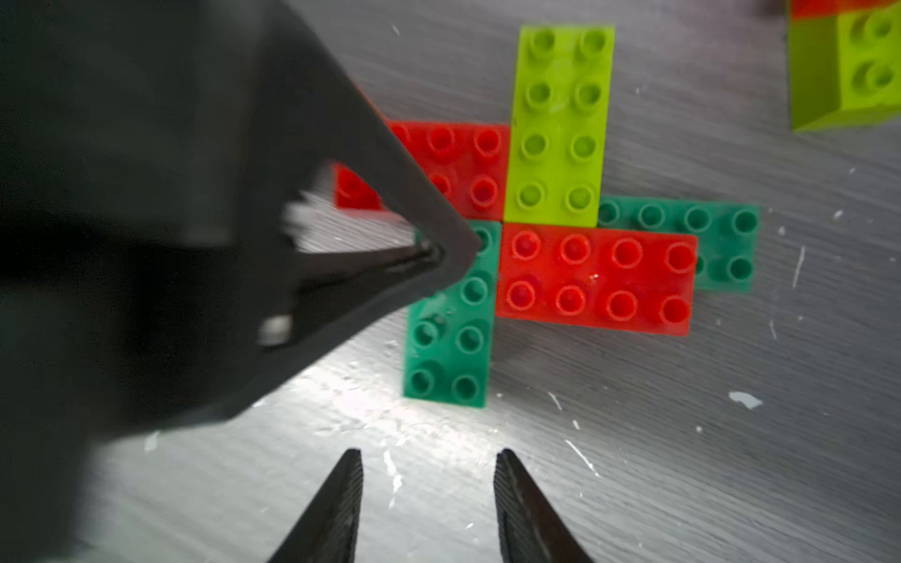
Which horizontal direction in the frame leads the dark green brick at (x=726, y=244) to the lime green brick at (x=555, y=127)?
Left
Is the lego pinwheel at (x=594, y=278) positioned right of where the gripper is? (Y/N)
Y
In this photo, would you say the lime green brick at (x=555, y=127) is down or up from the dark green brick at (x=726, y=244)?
Up
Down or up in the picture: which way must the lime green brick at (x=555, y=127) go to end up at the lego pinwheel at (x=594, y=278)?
Down
